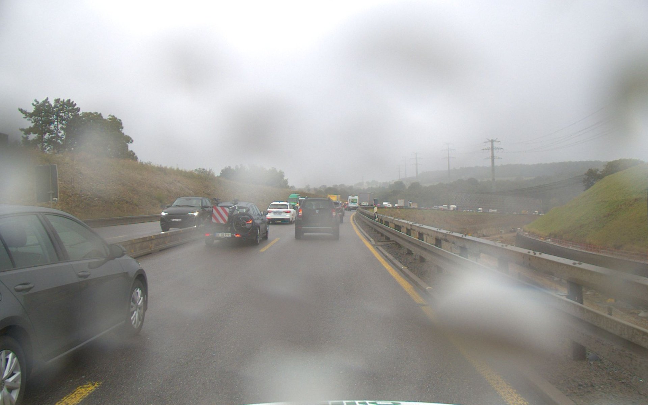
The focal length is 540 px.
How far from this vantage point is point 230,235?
1684 centimetres

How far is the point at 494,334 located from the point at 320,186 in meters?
15.5

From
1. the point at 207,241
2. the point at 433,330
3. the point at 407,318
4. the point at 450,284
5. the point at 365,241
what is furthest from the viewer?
the point at 365,241

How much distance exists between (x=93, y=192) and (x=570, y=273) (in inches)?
1997

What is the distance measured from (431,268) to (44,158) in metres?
48.1

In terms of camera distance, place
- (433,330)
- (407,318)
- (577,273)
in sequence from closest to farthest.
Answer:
(577,273) < (433,330) < (407,318)

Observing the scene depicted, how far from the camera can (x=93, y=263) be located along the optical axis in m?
5.04

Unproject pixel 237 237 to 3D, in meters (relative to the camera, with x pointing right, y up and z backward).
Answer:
(-2.83, -1.13, -16.81)

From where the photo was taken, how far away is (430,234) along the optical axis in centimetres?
1146

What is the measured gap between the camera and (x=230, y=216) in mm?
16977

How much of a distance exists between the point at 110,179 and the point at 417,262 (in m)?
52.5

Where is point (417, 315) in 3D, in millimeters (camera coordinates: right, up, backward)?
(1208, -1514, -7419)

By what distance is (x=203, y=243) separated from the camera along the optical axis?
54.9ft

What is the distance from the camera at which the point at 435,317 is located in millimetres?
7338

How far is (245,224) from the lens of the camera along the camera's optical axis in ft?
56.1

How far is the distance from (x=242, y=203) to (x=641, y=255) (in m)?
78.6

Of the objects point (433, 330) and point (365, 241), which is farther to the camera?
point (365, 241)

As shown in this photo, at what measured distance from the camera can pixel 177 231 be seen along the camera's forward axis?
16.6 meters

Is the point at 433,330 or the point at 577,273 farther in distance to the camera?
the point at 433,330

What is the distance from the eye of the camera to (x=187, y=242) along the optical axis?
54.5 ft

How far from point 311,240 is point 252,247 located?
4.58 metres

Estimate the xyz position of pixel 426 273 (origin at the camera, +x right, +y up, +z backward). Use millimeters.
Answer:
(1986, -1444, -11117)
